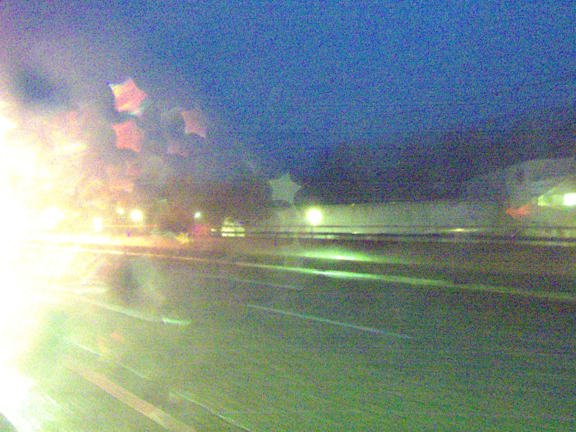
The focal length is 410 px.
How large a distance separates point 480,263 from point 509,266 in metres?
0.53

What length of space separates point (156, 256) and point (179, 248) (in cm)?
124

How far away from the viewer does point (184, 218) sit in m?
69.6

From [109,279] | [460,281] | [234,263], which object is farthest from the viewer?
[234,263]

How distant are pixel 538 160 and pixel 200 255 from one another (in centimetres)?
5726

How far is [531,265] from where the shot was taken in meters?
7.02

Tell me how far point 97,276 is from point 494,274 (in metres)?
9.73

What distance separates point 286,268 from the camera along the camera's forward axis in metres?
11.0

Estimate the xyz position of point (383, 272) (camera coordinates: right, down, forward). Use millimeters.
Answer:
(2118, 1215, 9039)

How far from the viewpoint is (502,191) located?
41323 mm

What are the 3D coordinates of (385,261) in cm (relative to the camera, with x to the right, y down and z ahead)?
(220, 99, 911)

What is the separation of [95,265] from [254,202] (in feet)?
142

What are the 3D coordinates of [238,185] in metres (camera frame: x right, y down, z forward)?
(-6.19, -3.80, 52.59)

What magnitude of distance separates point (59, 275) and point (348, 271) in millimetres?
8141

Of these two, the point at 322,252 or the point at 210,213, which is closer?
the point at 322,252

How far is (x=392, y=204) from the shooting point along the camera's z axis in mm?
71658

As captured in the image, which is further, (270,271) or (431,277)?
(270,271)

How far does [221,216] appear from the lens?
5879cm

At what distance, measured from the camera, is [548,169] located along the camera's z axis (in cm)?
5550

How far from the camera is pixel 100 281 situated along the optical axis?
34.5 feet

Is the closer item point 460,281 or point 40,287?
point 460,281

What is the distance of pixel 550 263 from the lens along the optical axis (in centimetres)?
682

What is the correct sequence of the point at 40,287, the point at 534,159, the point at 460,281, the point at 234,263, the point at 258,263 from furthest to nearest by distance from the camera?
the point at 534,159, the point at 234,263, the point at 258,263, the point at 40,287, the point at 460,281
